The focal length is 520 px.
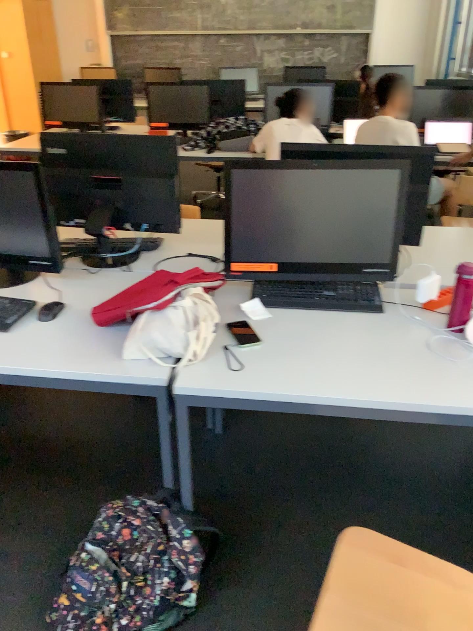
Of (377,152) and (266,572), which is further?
(377,152)

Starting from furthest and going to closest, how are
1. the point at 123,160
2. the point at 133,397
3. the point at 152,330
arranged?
the point at 133,397
the point at 123,160
the point at 152,330

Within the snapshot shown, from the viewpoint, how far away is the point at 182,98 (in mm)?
4570

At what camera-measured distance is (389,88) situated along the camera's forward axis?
3492mm

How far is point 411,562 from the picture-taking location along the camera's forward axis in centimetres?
127

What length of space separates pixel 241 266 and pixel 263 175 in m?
0.30

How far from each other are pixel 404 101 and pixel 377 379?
9.77ft

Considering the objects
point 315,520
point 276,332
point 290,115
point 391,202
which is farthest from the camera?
point 290,115

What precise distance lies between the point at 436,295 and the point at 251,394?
0.88m

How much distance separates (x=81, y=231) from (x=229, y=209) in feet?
2.60

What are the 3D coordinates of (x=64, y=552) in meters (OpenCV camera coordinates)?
(-0.58, 0.82, 1.76)

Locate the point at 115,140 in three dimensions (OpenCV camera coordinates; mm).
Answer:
(-475, -666, 2076)

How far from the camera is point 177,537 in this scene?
1.57m

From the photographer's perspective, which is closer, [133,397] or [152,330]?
[152,330]

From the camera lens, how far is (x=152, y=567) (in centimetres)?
156

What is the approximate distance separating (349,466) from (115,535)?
0.98m

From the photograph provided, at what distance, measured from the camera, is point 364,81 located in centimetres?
359

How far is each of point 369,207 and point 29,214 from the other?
1.15 meters

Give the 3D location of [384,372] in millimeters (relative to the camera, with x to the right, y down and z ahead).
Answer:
(411, 176, 1446)

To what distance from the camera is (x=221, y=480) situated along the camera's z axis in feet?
6.76

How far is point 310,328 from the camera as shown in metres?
1.66

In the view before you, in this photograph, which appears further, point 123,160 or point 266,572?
point 123,160

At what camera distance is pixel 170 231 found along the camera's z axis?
7.28 ft
